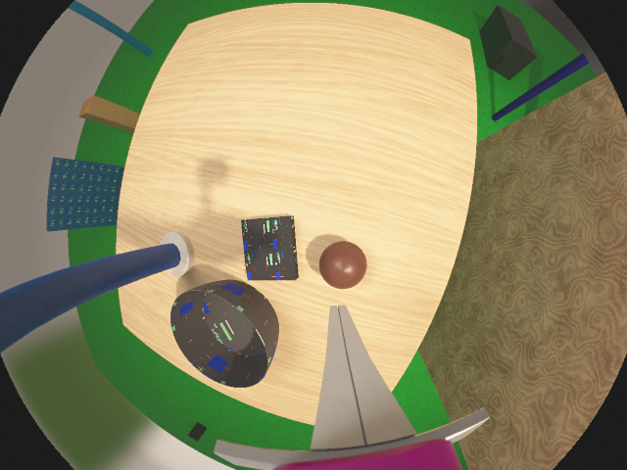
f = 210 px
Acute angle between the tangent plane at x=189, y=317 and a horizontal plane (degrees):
83
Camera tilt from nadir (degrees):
10
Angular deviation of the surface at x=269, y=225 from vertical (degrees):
90
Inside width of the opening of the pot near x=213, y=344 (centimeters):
18.3
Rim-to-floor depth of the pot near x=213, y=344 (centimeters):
8.7
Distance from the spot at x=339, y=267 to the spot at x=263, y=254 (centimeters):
12.6
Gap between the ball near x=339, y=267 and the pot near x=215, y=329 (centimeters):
10.5
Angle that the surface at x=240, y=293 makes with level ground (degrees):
84
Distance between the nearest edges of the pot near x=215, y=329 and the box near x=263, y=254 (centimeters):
1.2
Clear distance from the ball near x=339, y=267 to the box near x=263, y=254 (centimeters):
4.0
